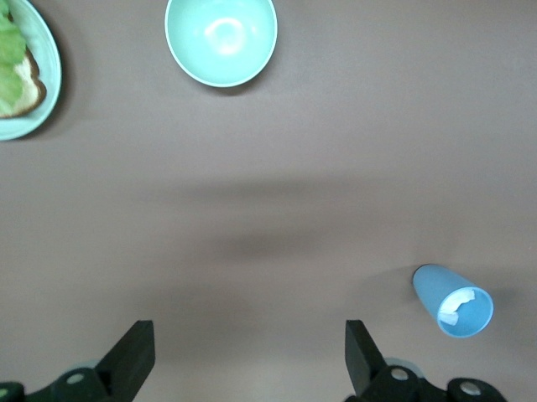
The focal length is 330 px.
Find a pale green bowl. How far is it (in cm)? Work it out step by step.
Position in the image: (221, 39)
Edges: (168, 43), (274, 43)
Apparent size = 274 − 168 = 106 px
Real size ≈ 13.0 cm
Distance from the camera = focal length × real size / apparent size = 330 × 13.0 / 106 = 40.5 cm
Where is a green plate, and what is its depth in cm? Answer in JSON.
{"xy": [34, 28], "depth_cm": 41.8}
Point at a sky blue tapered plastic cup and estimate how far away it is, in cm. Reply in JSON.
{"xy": [439, 286], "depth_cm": 47.3}
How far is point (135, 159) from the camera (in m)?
0.472
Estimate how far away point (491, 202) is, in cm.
51.5
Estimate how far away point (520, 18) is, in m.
0.448
